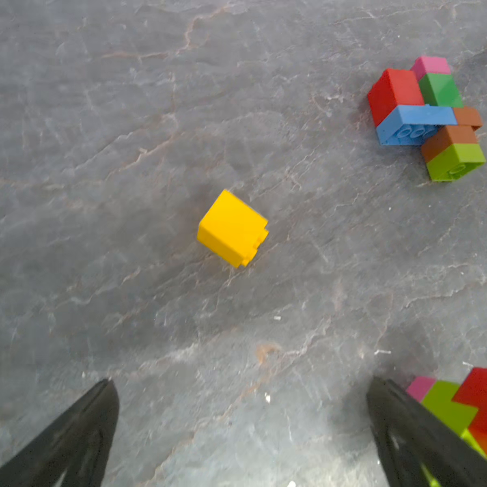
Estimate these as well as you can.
Question: Where along the depth axis is the loose yellow brick at (231,227), counting from the camera? A rough figure will do. Spell it out.
Answer: One hundred eighty-eight millimetres.

Question: From the wrist cam's point of view, where is the loose yellow brick at (231,227) relative to the gripper's aim, horizontally and vertically? A rough figure will do. Spell it out.
Answer: Left by six millimetres, then up by thirteen millimetres.

